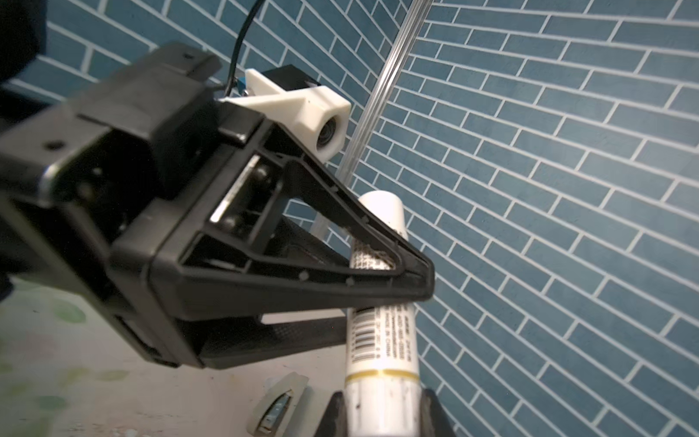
the spot at pixel (199, 246) or the spot at pixel (393, 146) in front = spot at pixel (199, 246)
which farther the spot at pixel (407, 161) vs the spot at pixel (625, 267) = spot at pixel (407, 161)
distance camera to the spot at pixel (533, 371) (cm) = 47
